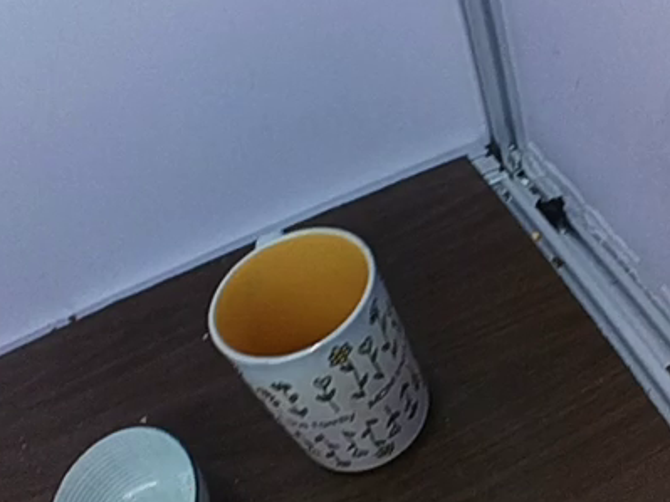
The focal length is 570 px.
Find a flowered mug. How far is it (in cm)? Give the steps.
Pixel: (301, 316)
Endpoints: (269, 241), (362, 469)
Size in pixels = sqrt((362 - 269)^2 + (469 - 241)^2) = 246 px
Actual size: about 13.8 cm
Depth = focal length * actual size / size in pixels = 570 * 13.8 / 246 = 32.0 cm
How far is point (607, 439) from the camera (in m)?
0.294
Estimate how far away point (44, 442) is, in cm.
39.1
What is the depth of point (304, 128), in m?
0.498
